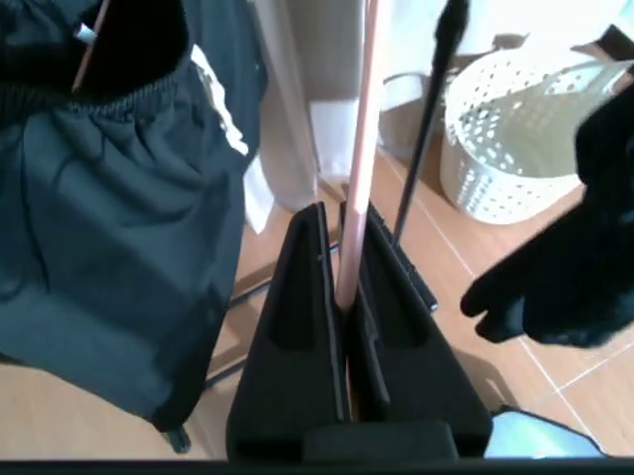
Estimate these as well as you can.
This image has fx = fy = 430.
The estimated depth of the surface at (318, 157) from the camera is 1.265 meters.
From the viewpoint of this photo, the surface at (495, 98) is 1.235 meters away.
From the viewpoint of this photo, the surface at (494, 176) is 0.996 meters away.
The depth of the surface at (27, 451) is 1.127 meters.
